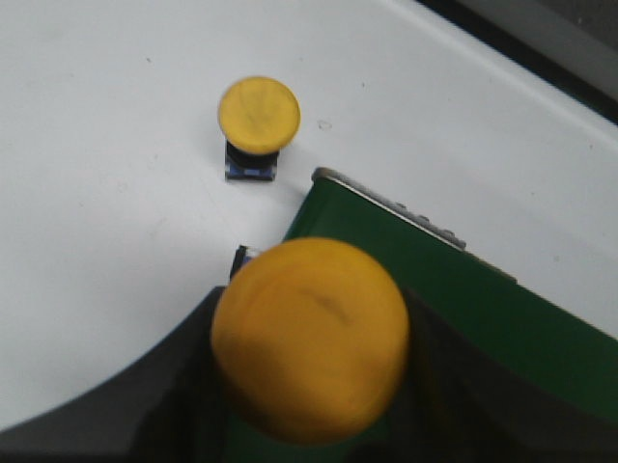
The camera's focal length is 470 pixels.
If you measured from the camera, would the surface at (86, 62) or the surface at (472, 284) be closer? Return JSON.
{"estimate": "surface at (472, 284)"}
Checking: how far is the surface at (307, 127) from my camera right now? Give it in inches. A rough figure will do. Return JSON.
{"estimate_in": 12}
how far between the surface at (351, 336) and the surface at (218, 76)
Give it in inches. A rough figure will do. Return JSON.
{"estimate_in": 9}
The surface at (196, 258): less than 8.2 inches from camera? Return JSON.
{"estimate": false}
